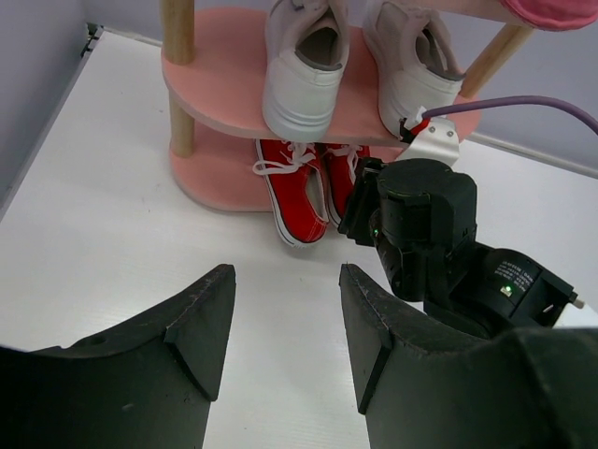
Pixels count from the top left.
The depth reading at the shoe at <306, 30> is 33.1 cm.
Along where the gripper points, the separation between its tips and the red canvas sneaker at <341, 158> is 31.4 cm.
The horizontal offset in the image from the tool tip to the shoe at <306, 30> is 1.1 cm to the right.
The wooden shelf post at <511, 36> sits 40.2 cm from the gripper's fingertips.
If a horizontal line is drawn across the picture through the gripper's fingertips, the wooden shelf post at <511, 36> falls above it.
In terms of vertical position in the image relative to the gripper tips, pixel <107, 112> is further up.
